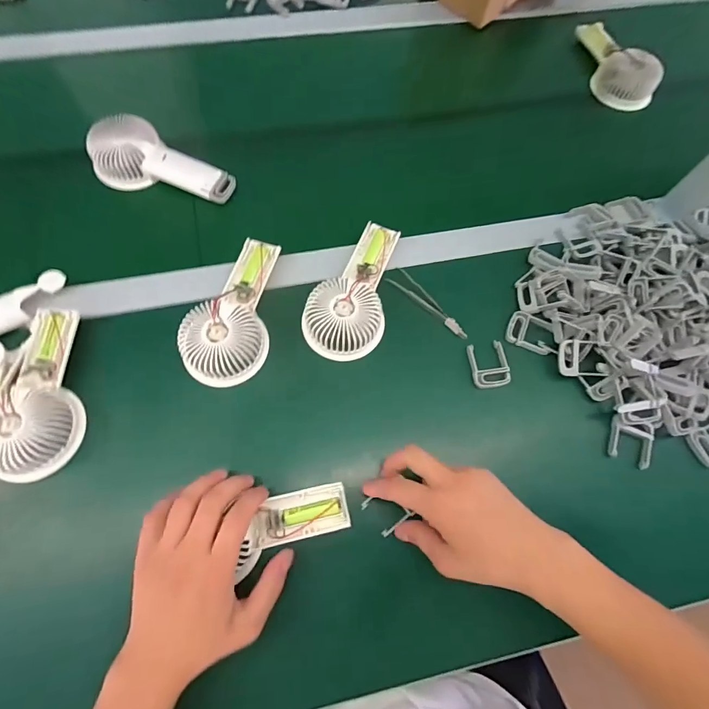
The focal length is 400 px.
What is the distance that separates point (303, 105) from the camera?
2.359ft

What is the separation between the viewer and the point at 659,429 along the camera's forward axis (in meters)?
0.419

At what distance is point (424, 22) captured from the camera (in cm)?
67.1

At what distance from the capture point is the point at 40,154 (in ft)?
2.471

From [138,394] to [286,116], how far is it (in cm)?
55.8

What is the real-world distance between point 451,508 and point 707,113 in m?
0.742

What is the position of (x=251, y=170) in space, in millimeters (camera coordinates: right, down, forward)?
(-192, -341, 742)

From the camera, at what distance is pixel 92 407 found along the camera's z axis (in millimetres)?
421

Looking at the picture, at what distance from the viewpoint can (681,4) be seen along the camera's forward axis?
2.068 feet

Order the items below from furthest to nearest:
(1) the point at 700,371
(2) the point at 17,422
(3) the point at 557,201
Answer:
(3) the point at 557,201 > (1) the point at 700,371 > (2) the point at 17,422

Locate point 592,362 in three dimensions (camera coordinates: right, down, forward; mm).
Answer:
(257, 9, 433)

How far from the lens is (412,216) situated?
0.750 meters

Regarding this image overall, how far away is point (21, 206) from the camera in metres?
0.779

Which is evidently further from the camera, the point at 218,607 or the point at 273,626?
the point at 273,626

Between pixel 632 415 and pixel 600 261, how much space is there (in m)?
0.185

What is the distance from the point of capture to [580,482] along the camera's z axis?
45.3 cm

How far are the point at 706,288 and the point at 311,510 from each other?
483 mm

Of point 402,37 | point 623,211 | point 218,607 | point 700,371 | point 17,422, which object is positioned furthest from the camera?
point 402,37

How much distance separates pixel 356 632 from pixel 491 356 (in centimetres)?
31.8

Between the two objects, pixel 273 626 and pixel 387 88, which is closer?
pixel 273 626

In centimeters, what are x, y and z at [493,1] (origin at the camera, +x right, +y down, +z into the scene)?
(21.3, -54.2, 61.5)

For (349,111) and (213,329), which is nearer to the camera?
(213,329)

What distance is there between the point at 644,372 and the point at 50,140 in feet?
3.314
